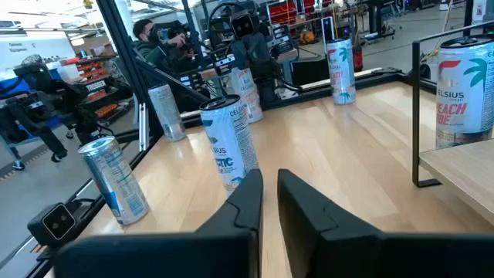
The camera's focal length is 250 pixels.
Query: Depth-wise, the can seen at (113, 177) or the pale canned beverage seen at (338, 46): which comes first?
Result: The can.
Query: Test: the silver canned beverage seen at (162, 97) width greater than 2.5 centimeters? True or false?
Result: True.
Query: From this photo, how wide is the pale canned beverage seen at (338, 46)?
Result: 5.5 centimeters.
Query: Quick question, how long is the pale canned beverage seen at (338, 46)?
Result: 15.5 centimeters.
Query: Please estimate the real-world length of the silver canned beverage seen at (162, 97), taking its longest visible dimension.
Result: 14.9 centimeters.
